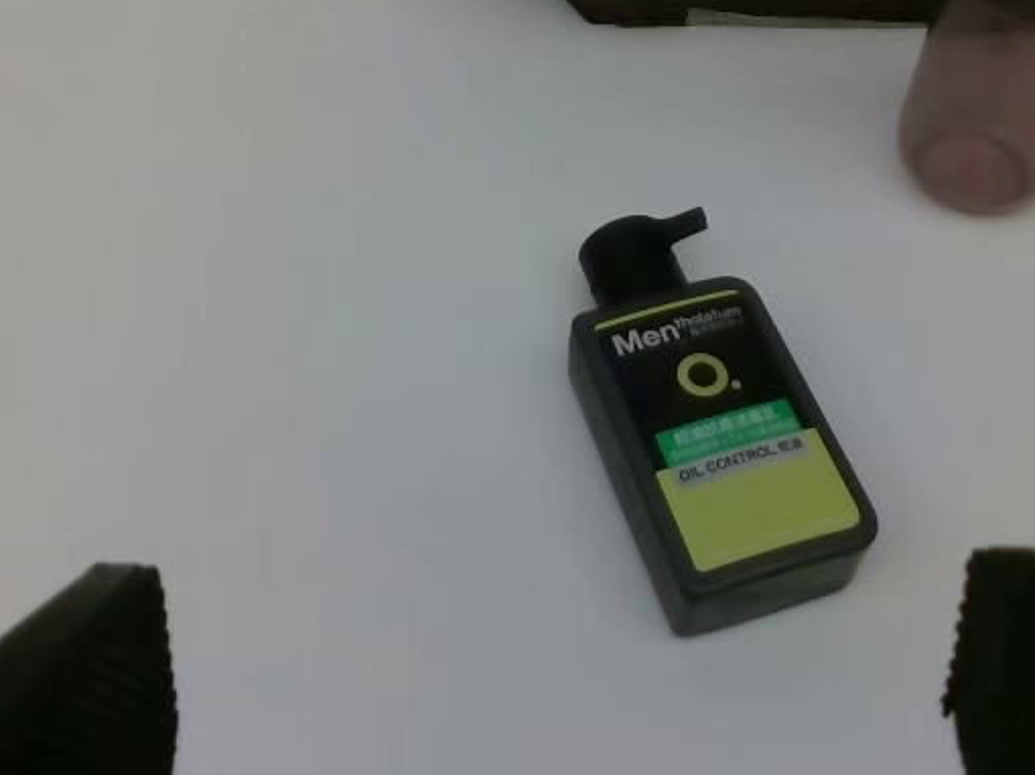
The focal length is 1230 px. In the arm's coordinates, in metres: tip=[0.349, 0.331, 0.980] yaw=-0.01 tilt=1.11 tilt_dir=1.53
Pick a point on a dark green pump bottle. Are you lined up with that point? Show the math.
Dark green pump bottle: pixel (721, 451)
Going straight down, the gripper lands: below the picture
Error right in the picture ≈ 0.068 m
Error up in the picture ≈ 0.148 m
Picture right, in the arm's axes = (cos(yaw), sin(yaw)) = (cos(-0.01), sin(-0.01)) = (1.000, -0.010)
Picture up, in the arm's axes = (-sin(yaw), cos(yaw)) = (0.010, 1.000)
Move = error right × picture right + error up × picture up = 0.068 × (1.000, -0.010) + 0.148 × (0.010, 1.000) = (0.069, 0.147) m
Target = tip + move = (0.349, 0.331) + (0.069, 0.147) = (0.418, 0.478) m
Distance to move = √(0.069² + 0.147²) = 0.162 m
Lined up (within 0.02 m)? 0.162 ≥ 0.02, so no
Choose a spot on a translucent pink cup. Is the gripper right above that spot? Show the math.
Translucent pink cup: pixel (1025, 53)
Going straight down, the gripper lands: below the picture
Error right in the picture ≈ 0.168 m
Error up in the picture ≈ 0.262 m
Picture right, in the arm's axes = (cos(yaw), sin(yaw)) = (cos(-0.01), sin(-0.01)) = (1.000, -0.010)
Picture up, in the arm's axes = (-sin(yaw), cos(yaw)) = (0.010, 1.000)
Move = error right × picture right + error up × picture up = 0.168 × (1.000, -0.010) + 0.262 × (0.010, 1.000) = (0.171, 0.260) m
Target = tip + move = (0.349, 0.331) + (0.171, 0.260) = (0.520, 0.591) m
Distance to move = √(0.171² + 0.260²) = 0.311 m
Lined up (within 0.02 m)? 0.311 ≥ 0.02, so no
